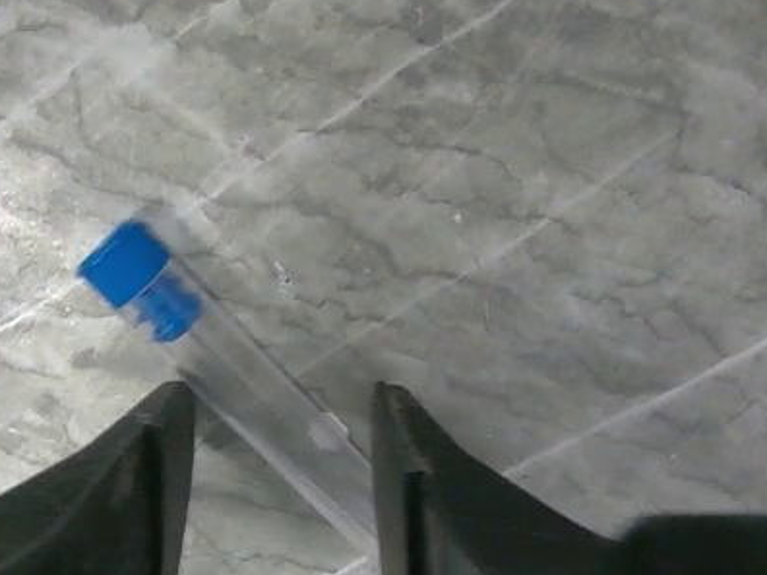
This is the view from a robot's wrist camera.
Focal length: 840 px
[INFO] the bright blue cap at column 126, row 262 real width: 14 mm
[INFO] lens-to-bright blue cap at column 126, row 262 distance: 140 mm
